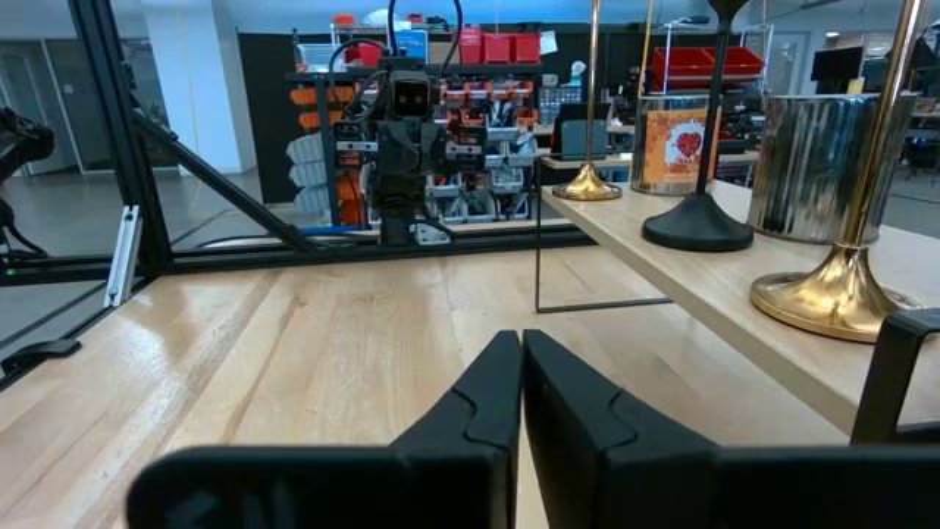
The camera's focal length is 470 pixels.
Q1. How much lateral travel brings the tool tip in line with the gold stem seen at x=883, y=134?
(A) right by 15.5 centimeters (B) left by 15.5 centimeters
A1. (A) right by 15.5 centimeters

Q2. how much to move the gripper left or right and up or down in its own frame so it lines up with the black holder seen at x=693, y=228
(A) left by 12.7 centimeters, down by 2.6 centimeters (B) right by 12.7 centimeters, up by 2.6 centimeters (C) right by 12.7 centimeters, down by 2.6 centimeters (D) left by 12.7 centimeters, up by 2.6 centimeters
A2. (C) right by 12.7 centimeters, down by 2.6 centimeters

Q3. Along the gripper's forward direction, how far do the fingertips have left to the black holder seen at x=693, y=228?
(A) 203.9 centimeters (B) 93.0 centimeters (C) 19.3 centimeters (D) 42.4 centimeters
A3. (C) 19.3 centimeters

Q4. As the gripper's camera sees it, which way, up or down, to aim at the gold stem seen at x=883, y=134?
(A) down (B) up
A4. (B) up

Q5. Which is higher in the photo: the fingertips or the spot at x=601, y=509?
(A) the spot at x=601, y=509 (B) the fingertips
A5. (B) the fingertips

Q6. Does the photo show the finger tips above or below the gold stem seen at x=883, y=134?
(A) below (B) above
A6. (A) below

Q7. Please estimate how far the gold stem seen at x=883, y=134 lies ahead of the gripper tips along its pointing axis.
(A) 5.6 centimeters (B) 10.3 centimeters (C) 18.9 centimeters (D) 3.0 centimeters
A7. (B) 10.3 centimeters

